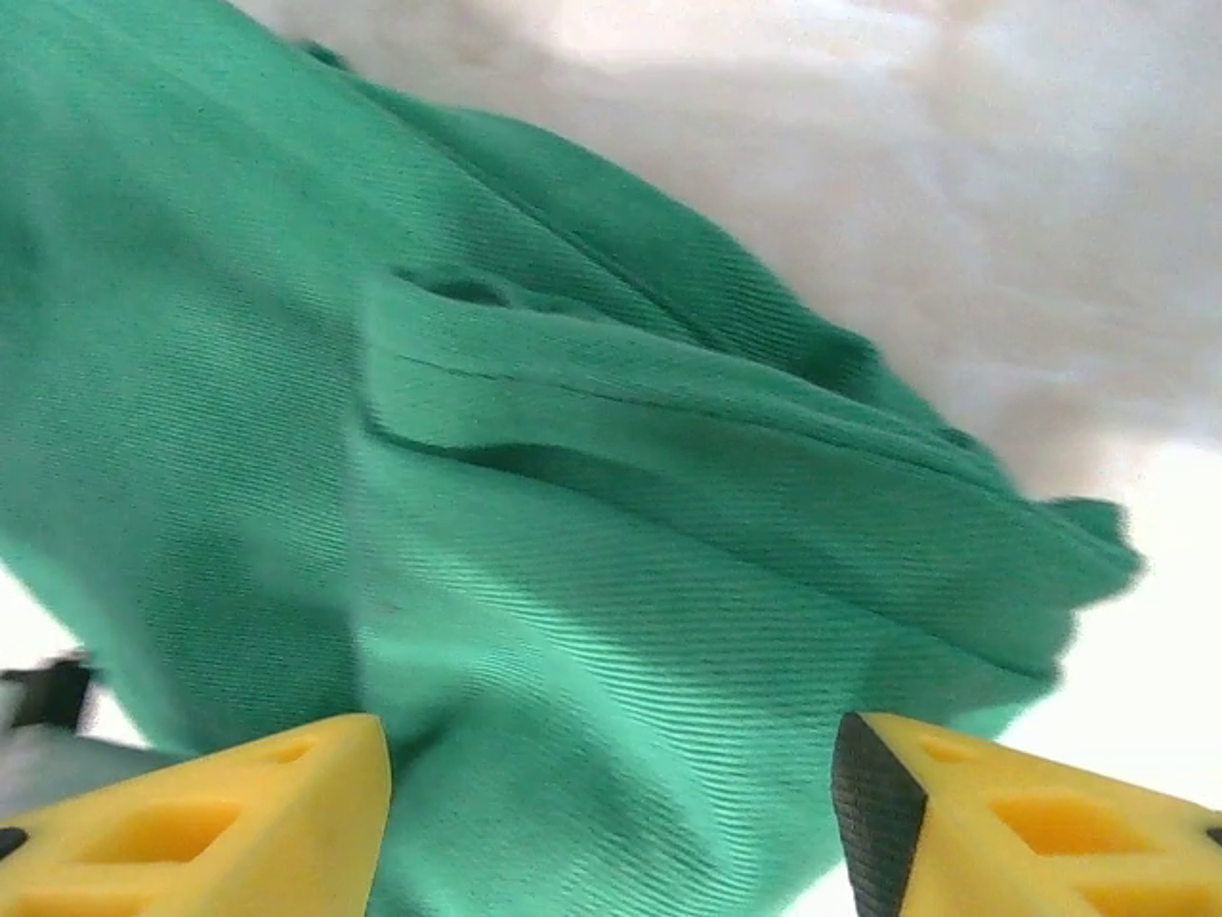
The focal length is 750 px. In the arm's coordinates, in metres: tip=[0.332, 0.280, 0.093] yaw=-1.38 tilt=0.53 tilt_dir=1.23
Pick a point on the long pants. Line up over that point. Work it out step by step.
Long pants: at (631, 554)
Going straight down, the gripper lands at: (681, 676)
Offset right in the image: about -0.010 m
Offset up in the image: about 0.016 m
Image right, in the arm's axes = (cos(yaw), sin(yaw)) = (cos(-1.38), sin(-1.38)) = (0.190, -0.982)
Image up, in the arm's axes = (-sin(yaw), cos(yaw)) = (0.982, 0.190)
Move = offset right * image right + offset up * image up = -0.010 * (0.190, -0.982) + 0.016 * (0.982, 0.190) = (0.014, 0.013) m
Target = tip + move = (0.332, 0.280) + (0.014, 0.013) = (0.346, 0.293) m
Distance to move = sqrt(0.014^2 + 0.013^2) = 0.019 m
Already lined up (within 0.02 m)? 0.019 < 0.02, so yes
